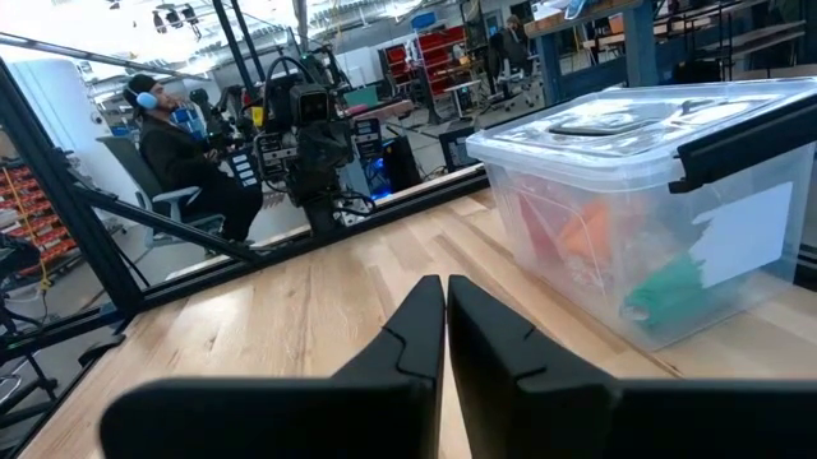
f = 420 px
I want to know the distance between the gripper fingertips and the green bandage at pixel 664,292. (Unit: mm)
270 millimetres

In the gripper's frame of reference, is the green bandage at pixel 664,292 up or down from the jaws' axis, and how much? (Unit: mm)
down: 97 millimetres

